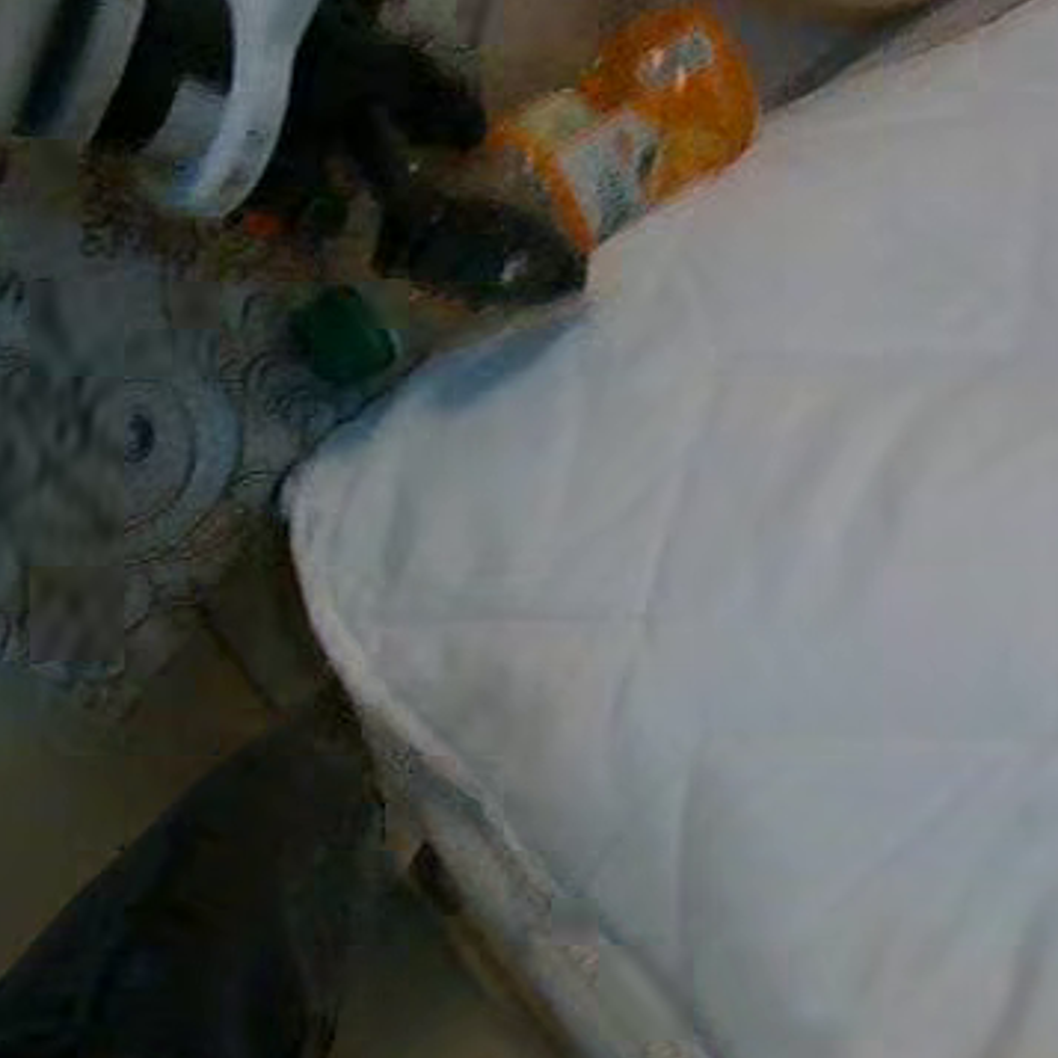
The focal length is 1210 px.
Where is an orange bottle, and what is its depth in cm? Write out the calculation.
Location: (665, 114)
Edges: (591, 69), (683, 185)
Size in pixels = √((683 − 591)² + (185 − 69)²) = 148 px
Physical size ≈ 4.6 cm
Distance from the camera = focal length × physical size ÷ size in pixels = 1210 × 4.6 ÷ 148 = 37.6 cm
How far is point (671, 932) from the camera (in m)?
0.30
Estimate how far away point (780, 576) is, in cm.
31.2
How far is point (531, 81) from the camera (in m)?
0.39
